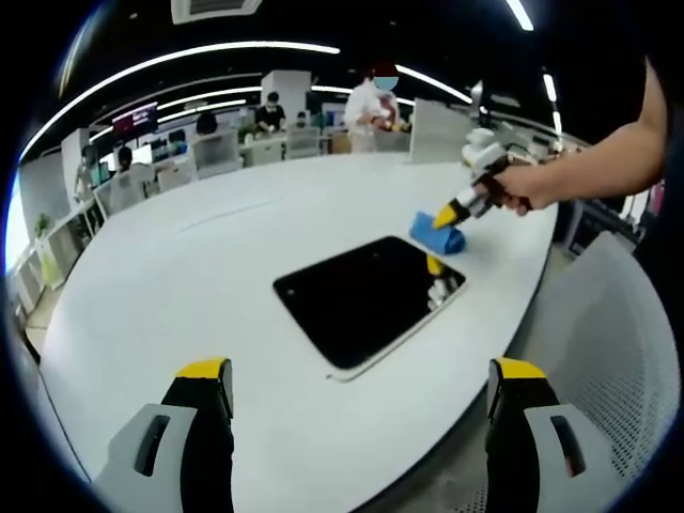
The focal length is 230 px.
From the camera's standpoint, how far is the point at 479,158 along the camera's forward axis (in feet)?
0.98

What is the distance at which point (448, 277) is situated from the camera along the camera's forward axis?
1.003 ft

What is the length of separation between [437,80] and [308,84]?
128.75 inches

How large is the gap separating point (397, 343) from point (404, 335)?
0.01 meters

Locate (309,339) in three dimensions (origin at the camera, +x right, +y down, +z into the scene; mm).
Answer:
(-46, 78, 214)

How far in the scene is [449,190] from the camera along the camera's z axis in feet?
2.36

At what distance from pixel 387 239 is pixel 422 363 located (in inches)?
9.16

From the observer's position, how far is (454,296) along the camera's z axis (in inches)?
10.84

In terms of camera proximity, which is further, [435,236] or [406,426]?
[435,236]

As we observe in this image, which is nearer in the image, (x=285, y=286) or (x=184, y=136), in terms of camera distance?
(x=285, y=286)

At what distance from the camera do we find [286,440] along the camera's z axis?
0.428 ft

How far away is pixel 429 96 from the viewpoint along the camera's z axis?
4.70m

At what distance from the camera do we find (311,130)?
282.9 centimetres

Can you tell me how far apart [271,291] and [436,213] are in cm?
42.1

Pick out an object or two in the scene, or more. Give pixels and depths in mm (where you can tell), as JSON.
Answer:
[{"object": "mirror", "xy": [369, 299]}, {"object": "white counter", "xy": [192, 289], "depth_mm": 265}]

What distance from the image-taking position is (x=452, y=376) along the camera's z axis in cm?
18.4

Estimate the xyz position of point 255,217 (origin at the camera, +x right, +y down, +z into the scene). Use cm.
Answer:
(-22.4, -9.8, 46.8)
